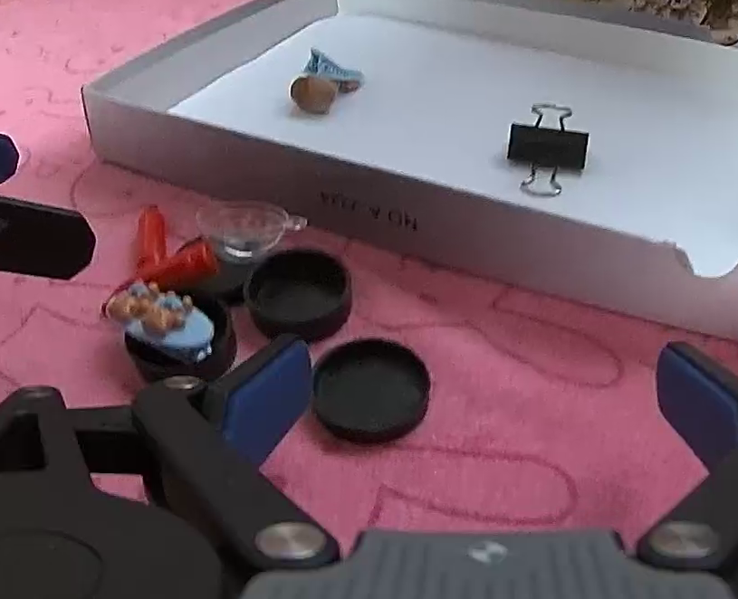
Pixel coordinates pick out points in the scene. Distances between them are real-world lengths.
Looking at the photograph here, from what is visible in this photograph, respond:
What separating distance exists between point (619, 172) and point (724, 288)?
102mm

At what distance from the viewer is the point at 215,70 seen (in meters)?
0.35

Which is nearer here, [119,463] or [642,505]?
[119,463]

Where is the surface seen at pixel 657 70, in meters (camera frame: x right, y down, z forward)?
(0.168, -0.132, 0.352)

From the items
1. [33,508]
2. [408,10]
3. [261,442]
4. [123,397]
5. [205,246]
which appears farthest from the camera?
[408,10]

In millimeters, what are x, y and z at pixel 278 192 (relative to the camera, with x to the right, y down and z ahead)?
(-34, -39, 247)

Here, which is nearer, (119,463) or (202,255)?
(119,463)

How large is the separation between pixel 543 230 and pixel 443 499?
87 mm

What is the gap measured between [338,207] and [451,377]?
0.252 feet

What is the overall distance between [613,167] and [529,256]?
0.310ft

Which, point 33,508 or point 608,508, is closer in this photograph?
point 33,508

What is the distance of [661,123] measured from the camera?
30.2cm

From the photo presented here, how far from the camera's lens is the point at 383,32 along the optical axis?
15.95 inches

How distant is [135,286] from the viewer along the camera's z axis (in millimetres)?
199

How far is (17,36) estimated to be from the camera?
1.525 ft

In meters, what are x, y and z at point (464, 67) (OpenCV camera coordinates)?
(0.052, -0.130, 0.360)

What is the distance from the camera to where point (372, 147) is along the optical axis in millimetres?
296

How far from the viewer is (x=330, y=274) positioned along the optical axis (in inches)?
8.52

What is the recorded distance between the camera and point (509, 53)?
14.77 inches

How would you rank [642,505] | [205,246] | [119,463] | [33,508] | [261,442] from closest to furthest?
[33,508], [119,463], [261,442], [642,505], [205,246]

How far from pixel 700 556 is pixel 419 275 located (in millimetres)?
179

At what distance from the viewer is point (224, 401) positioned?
10.3cm

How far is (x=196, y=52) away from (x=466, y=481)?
0.885ft
